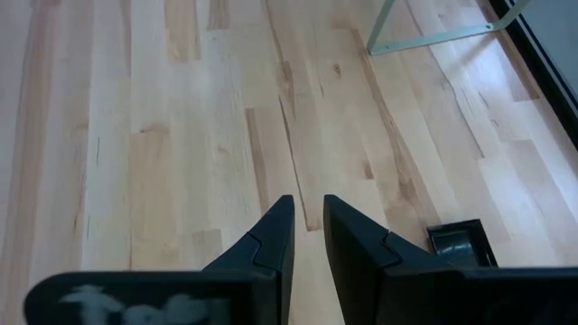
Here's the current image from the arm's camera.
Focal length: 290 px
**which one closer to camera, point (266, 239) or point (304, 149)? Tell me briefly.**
Looks like point (266, 239).

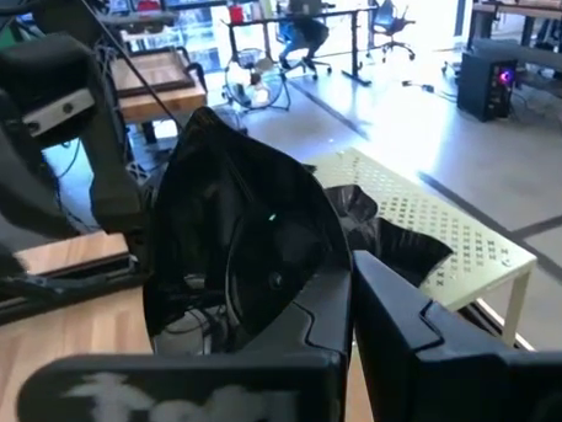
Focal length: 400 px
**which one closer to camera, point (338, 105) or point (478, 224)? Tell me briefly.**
Looks like point (478, 224).

